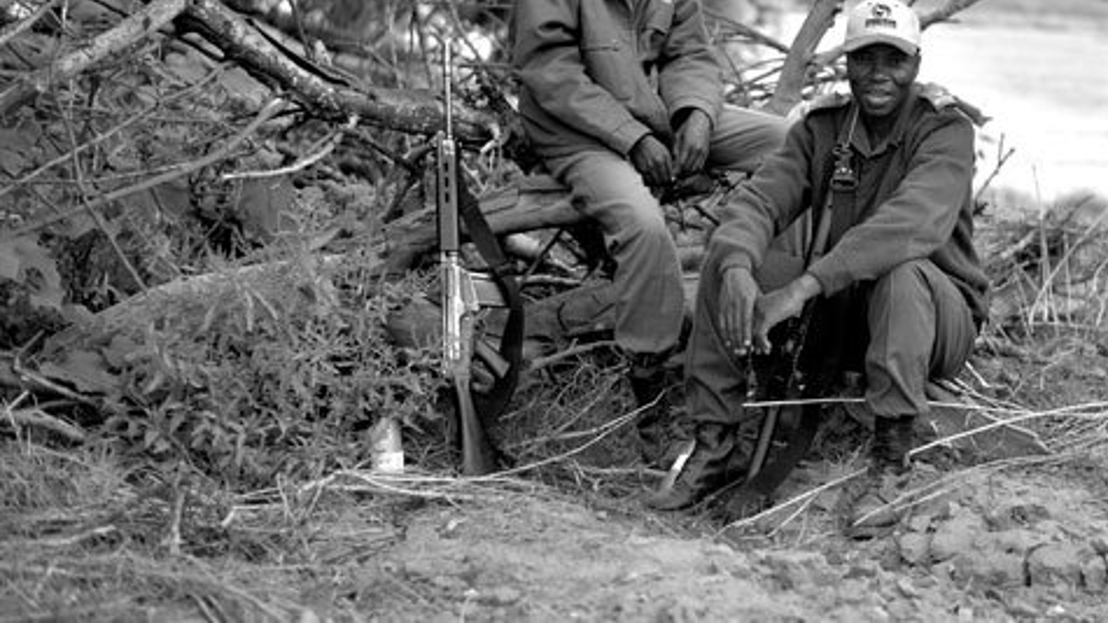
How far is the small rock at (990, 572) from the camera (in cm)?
455.9
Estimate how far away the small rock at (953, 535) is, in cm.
467.6
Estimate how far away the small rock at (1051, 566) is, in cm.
454.7
